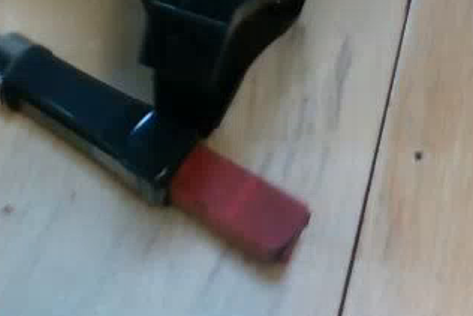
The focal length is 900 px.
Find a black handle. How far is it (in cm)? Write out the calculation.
Location: (107, 123)
Edges: (7, 69), (176, 168)
Size in pixels = √((176 − 7)² + (168 − 69)²) = 196 px
Physical size ≈ 7.2 cm
Distance from the camera = focal length × physical size / size in pixels = 900 × 7.2 / 196 = 33.1 cm
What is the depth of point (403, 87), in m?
0.36
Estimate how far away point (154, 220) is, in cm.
32.6
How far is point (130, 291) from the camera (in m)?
0.31
